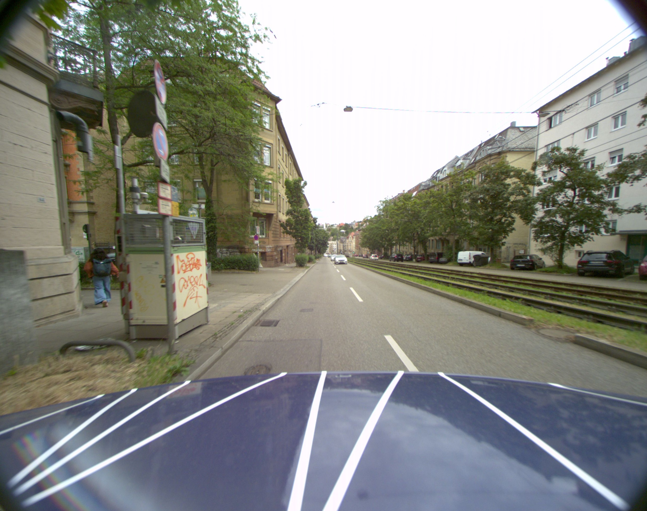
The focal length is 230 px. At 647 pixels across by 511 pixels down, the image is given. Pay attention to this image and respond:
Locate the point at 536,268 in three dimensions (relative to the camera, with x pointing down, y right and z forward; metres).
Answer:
(0.85, 18.00, 19.33)

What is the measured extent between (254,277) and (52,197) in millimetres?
10711

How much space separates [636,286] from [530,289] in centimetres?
772

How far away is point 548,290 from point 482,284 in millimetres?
2528

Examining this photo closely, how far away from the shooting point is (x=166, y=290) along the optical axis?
314 cm

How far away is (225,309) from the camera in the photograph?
21.4ft

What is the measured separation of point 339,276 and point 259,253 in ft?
28.2

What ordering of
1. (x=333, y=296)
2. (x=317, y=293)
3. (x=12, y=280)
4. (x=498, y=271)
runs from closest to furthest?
(x=12, y=280)
(x=333, y=296)
(x=317, y=293)
(x=498, y=271)

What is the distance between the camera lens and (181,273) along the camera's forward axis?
12.3ft

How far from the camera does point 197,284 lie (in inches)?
166

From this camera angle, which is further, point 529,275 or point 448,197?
point 448,197

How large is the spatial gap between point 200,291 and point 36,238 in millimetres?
3313

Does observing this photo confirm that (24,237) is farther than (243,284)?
No

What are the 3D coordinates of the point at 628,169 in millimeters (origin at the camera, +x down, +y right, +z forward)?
(-4347, 14915, 11160)

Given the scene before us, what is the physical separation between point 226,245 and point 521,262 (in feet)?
86.6

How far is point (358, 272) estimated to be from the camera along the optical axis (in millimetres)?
20935

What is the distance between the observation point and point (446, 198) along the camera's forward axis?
28108mm

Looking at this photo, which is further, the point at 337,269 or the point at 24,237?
the point at 337,269

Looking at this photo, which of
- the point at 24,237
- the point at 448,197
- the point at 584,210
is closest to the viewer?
the point at 24,237

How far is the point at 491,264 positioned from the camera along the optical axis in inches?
926

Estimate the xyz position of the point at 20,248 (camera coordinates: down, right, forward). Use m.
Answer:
(-0.17, -5.49, 4.10)

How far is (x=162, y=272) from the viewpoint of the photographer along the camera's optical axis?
131 inches

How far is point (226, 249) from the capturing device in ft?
68.6
